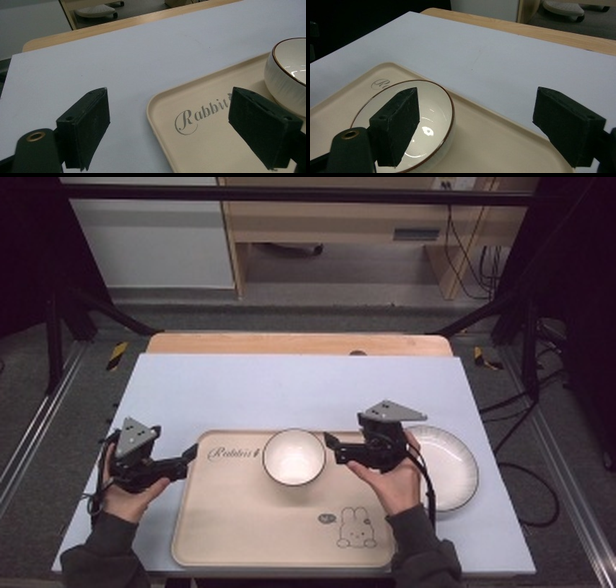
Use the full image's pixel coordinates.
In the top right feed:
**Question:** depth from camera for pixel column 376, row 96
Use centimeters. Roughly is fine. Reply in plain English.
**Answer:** Approximately 20 centimeters.

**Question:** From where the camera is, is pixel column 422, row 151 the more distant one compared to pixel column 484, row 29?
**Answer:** nope

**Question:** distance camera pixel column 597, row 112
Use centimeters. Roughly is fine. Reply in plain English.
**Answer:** It's about 22 centimeters away.

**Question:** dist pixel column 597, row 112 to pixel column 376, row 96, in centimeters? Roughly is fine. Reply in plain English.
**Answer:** 30 centimeters

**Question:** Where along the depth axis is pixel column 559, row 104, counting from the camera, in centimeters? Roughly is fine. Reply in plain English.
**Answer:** About 8 centimeters from the camera.

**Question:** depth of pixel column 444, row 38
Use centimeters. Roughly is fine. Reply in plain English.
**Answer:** I'd estimate 40 centimeters.

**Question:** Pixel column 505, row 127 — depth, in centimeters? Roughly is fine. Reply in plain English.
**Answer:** Maybe 21 centimeters.

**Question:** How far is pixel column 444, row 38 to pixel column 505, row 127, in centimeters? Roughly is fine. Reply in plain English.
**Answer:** It's about 28 centimeters.

